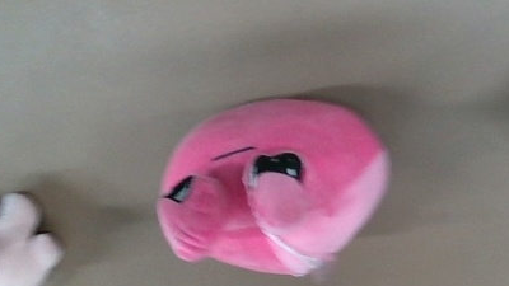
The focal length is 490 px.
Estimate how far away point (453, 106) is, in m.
0.438
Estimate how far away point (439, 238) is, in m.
0.484
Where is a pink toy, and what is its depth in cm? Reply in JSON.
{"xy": [269, 187], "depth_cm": 30.0}
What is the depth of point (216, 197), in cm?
32.2
